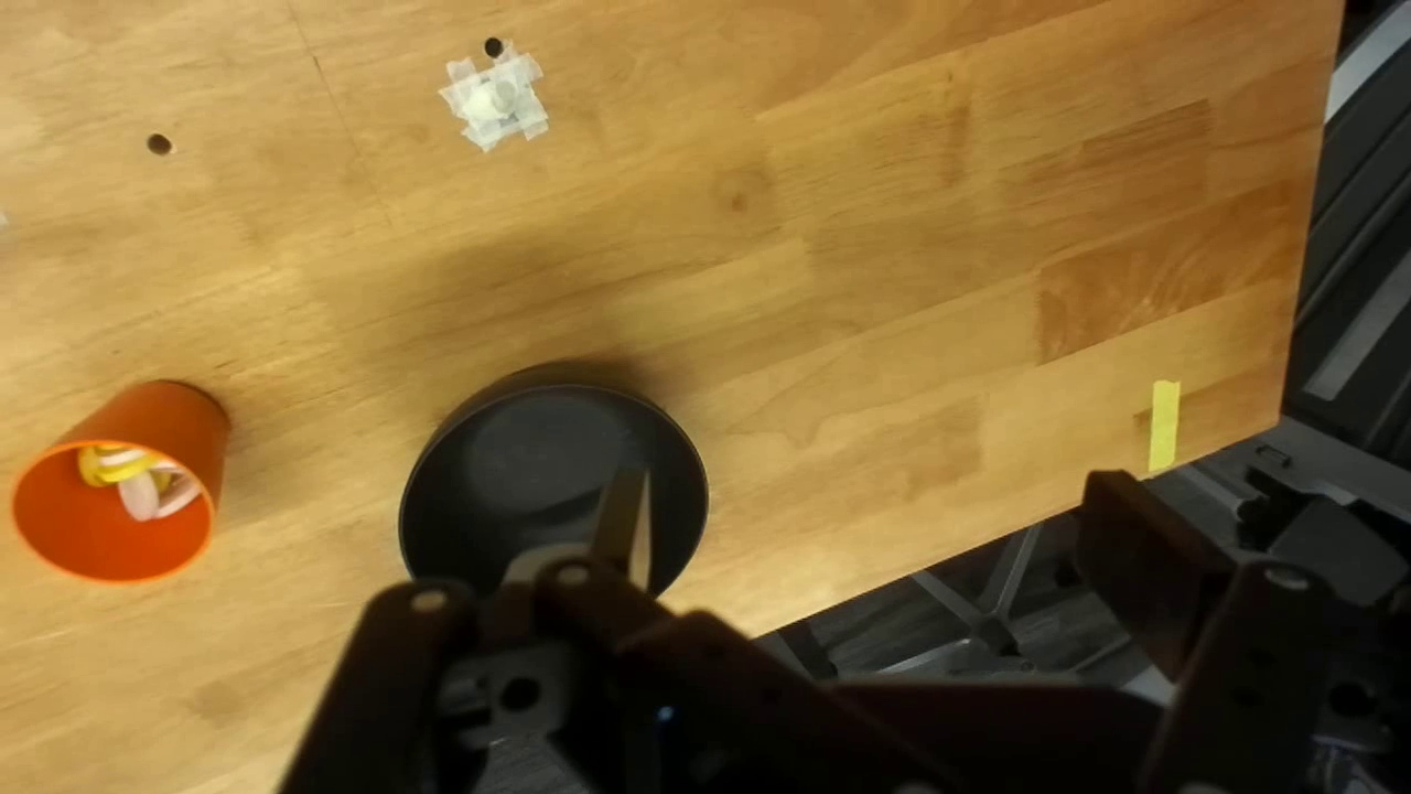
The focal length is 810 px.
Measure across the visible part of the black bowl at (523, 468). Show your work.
Real size ≈ 16.4 cm
Opposite edges: (406, 487), (708, 489)
Size in the image = sqrt((708 - 406)^2 + (489 - 487)^2) = 302 px
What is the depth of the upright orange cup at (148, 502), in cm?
35.2
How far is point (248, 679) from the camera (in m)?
0.52
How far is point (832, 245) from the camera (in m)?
0.49
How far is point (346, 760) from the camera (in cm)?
8.2
